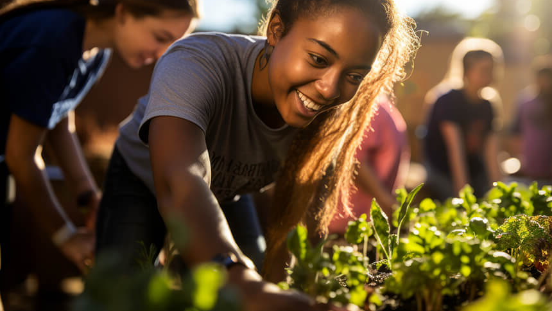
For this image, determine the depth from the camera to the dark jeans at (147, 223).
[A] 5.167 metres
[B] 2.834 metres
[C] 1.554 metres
C
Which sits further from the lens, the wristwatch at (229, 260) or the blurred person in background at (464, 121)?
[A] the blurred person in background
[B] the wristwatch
A
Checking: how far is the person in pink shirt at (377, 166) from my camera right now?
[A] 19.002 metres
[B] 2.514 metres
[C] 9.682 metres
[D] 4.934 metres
B
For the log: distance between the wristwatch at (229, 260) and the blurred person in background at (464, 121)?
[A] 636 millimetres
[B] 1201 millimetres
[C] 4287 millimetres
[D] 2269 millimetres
D
